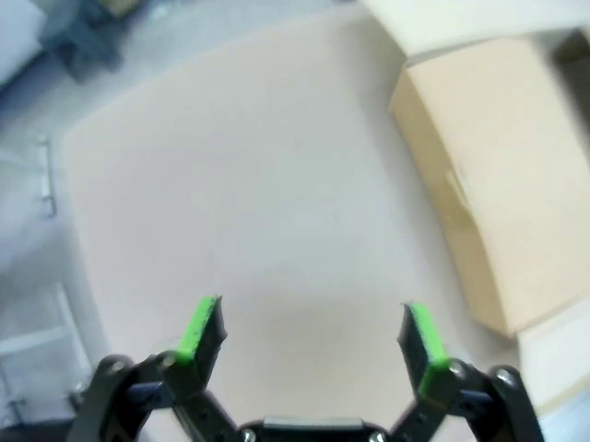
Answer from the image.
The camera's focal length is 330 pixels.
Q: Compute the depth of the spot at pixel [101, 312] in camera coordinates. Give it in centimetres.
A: I'd estimate 37.8 cm.
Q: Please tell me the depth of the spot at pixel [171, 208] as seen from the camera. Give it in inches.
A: Somewhere near 14.6 in.
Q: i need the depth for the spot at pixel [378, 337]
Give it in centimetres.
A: I'd estimate 33.5 cm.
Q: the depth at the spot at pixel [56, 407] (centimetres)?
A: I'd estimate 132.5 cm.
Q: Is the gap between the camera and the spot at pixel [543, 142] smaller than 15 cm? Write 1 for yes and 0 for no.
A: 0
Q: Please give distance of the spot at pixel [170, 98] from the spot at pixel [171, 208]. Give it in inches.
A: Roughly 5.6 in in a straight line.
